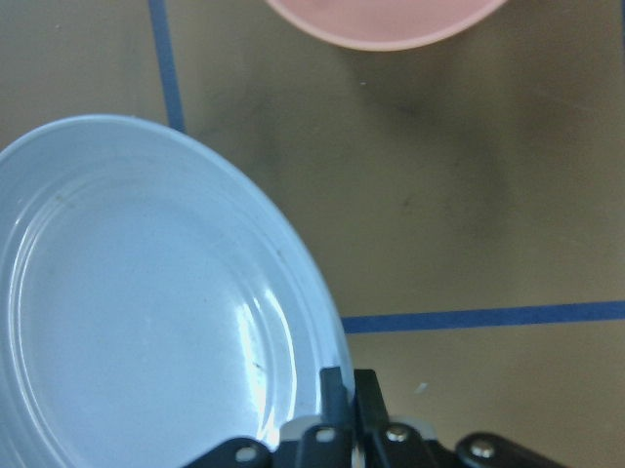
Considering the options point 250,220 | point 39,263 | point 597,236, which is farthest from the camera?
point 597,236

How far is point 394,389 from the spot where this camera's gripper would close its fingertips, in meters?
0.109

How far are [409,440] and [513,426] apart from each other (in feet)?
0.559

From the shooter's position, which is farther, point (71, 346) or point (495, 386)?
point (495, 386)

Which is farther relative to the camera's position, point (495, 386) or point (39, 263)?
point (495, 386)

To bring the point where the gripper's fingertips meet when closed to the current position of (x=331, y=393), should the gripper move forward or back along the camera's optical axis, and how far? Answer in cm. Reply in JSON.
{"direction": "back", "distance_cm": 2.2}

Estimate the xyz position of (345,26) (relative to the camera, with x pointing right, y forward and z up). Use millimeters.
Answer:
(13, 212, 96)

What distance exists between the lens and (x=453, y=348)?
24.8cm

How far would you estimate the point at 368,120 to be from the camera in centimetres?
24.0

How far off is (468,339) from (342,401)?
0.135 m

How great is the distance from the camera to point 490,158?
231 mm

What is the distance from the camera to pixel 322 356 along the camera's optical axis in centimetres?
17.4

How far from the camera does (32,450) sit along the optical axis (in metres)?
0.203

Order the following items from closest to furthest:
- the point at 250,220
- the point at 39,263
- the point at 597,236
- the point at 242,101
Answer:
the point at 250,220
the point at 39,263
the point at 597,236
the point at 242,101

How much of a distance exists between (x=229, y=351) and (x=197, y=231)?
5.3cm

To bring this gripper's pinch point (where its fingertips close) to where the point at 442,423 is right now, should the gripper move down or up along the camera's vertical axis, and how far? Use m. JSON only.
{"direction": "down", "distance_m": 0.049}

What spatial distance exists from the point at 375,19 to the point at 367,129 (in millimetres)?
53

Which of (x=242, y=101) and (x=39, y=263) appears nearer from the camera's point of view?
(x=39, y=263)

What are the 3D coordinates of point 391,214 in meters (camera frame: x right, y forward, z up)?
(0.039, 0.244, 0.009)

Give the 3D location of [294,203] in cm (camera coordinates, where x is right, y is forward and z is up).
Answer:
(-1.4, 25.5, 1.6)

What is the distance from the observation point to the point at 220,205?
0.183 m

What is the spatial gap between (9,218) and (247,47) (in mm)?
145

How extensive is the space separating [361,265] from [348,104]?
0.088 metres

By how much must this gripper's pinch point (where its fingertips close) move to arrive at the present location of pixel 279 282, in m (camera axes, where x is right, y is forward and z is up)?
(-0.026, 0.023, 0.039)

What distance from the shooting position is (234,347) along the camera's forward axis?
193mm

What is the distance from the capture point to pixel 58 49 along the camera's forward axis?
0.270 metres

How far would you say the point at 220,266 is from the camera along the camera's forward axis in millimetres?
191
